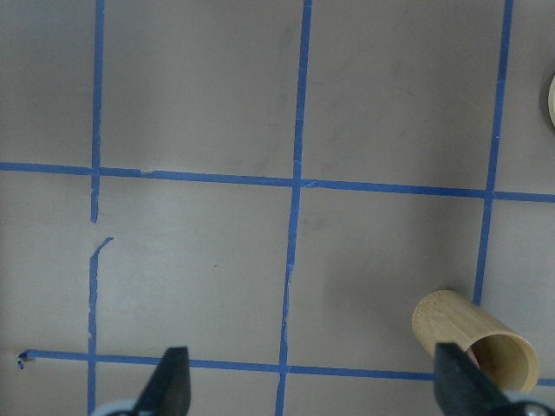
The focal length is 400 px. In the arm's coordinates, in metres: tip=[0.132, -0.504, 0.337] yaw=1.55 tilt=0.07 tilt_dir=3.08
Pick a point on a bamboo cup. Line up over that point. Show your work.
Bamboo cup: pixel (444, 316)
Where the gripper would land: (289, 243)
Offset right in the image ~ 0.169 m
Offset up in the image ~ -0.077 m
Image right, in the arm's axes = (cos(yaw), sin(yaw)) = (cos(1.55), sin(1.55)) = (0.021, 1.000)
Image up, in the arm's axes = (-sin(yaw), cos(yaw)) = (-1.000, 0.021)
Move = offset right * image right + offset up * image up = 0.169 * (0.021, 1.000) + (-0.077) * (-1.000, 0.021) = (0.081, 0.167) m
Target = tip + move = (0.132, -0.504) + (0.081, 0.167) = (0.213, -0.337) m
Length of the move = sqrt(0.081**2 + 0.167**2) = 0.186 m
Lined up before the move (within 0.02 m)? 0.186 >= 0.02, so no
